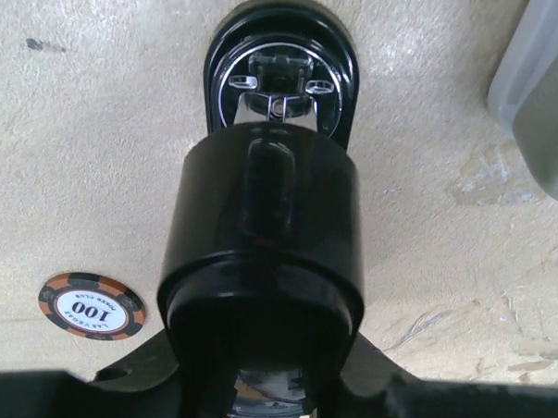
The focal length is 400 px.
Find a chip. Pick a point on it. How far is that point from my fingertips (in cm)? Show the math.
Where the fingertips would meet: at (270, 290), depth ≈ 14.8 cm
Chip: at (91, 305), depth ≈ 15.3 cm
Ahead = object depth − fingertip depth = 15.3 − 14.8 = 0.5 cm
Right of the fingertips ≈ -7.0 cm
Down from the fingertips ≈ 0.7 cm
Straight-line distance = √(ahead² + right² + down²) = √(0.5² + (-7.0)² + 0.7²) = 7.1 cm
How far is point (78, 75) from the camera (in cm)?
9.7
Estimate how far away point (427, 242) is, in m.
0.133
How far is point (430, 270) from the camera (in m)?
0.142
